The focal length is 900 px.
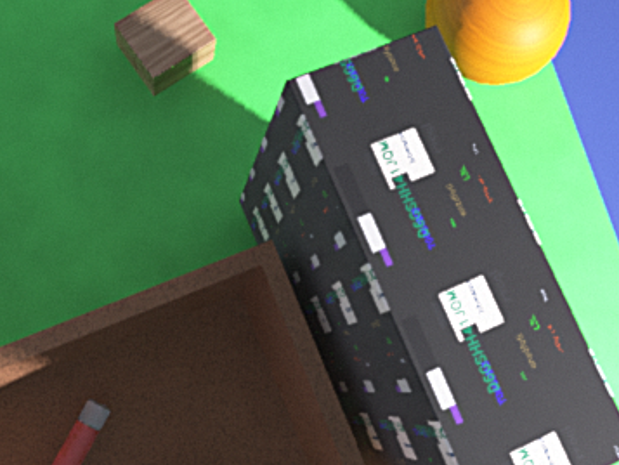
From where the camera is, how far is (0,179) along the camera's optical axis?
0.496 meters

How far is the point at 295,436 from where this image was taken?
49.5 cm

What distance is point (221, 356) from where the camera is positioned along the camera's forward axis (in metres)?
0.496

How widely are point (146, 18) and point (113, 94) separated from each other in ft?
0.166

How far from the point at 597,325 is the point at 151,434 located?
0.263m

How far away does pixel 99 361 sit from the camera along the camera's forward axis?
1.592 feet

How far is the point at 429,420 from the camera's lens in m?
0.307

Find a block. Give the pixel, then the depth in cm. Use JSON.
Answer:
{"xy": [165, 40], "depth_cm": 49.1}

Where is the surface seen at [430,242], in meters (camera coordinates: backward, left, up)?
(-0.308, -0.041, -0.003)

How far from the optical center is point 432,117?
0.316 meters

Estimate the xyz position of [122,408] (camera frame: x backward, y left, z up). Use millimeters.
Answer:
(-483, 100, -93)

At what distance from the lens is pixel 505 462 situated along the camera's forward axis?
0.983 feet

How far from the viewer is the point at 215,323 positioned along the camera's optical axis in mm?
498
